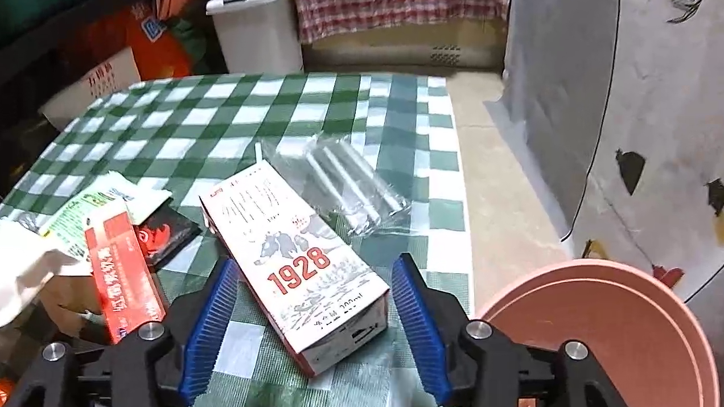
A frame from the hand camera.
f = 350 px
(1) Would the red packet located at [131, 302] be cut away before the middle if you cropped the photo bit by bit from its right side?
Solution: No.
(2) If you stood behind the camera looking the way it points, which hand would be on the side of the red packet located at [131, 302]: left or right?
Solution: Left.
